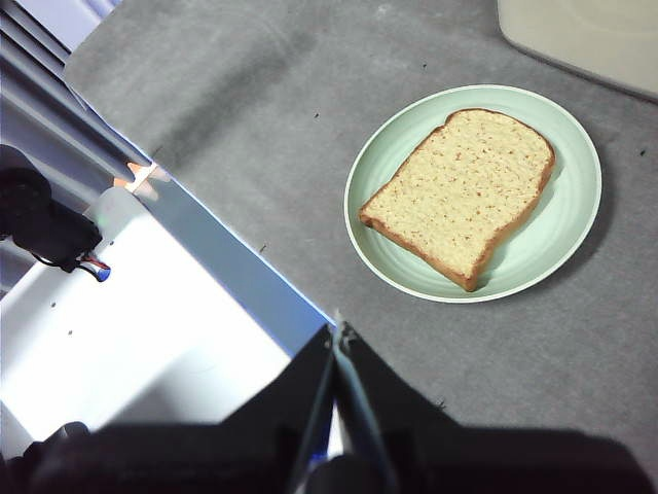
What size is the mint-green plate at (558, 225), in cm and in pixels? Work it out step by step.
Real size ~ 19.5 cm
Opposite edges: (345, 193), (599, 193)
Size in the image = 599 - 345 = 254 px
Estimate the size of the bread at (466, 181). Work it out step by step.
Real size ~ 14.0 cm
Opposite edges: (414, 253), (513, 119)
Size in the image = sqrt((513 - 414)**2 + (253 - 119)**2) = 167 px
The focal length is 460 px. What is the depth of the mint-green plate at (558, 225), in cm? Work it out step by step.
Depth = focal length * real size / size in the image = 460 * 19.5 / 254 = 35.3 cm
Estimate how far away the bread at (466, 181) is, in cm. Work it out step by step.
Depth = focal length * real size / size in the image = 460 * 14.0 / 167 = 38.6 cm
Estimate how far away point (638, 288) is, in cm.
32.2
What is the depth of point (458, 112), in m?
0.406
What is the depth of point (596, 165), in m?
0.340
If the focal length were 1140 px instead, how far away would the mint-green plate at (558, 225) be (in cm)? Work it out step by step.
Depth = focal length * real size / size in the image = 1140 * 19.5 / 254 = 87.5 cm
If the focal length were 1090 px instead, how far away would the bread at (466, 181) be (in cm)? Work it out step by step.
Depth = focal length * real size / size in the image = 1090 * 14.0 / 167 = 91.4 cm
